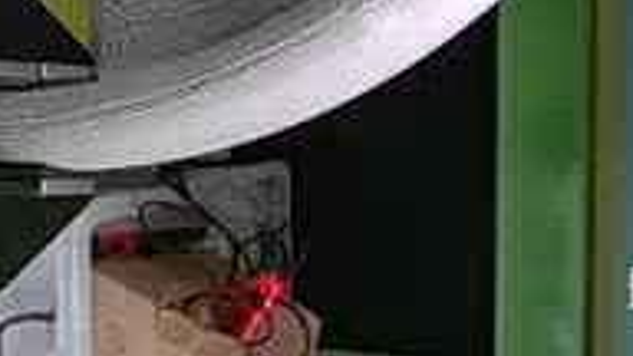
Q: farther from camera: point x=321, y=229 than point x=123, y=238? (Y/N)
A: Y
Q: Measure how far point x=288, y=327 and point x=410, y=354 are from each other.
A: It's about 48.7 cm.
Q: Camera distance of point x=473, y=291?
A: It's 124.7 cm away.
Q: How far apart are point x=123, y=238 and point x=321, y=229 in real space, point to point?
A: I get 51.2 cm.
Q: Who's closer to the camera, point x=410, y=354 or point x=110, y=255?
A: I'd say point x=110, y=255.
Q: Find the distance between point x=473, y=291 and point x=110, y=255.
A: About 65.3 cm.
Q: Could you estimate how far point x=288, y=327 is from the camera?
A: 88.5 cm from the camera.
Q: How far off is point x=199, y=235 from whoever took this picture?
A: It's about 91.8 cm away.
